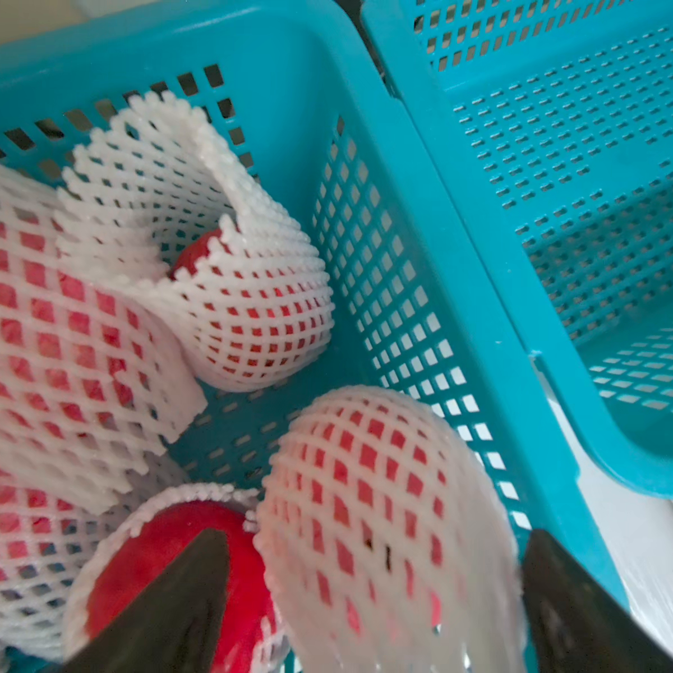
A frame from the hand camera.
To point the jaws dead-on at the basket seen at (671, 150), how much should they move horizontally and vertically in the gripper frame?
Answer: right 21.6 centimetres, up 7.7 centimetres
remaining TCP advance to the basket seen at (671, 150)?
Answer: around 23.8 centimetres
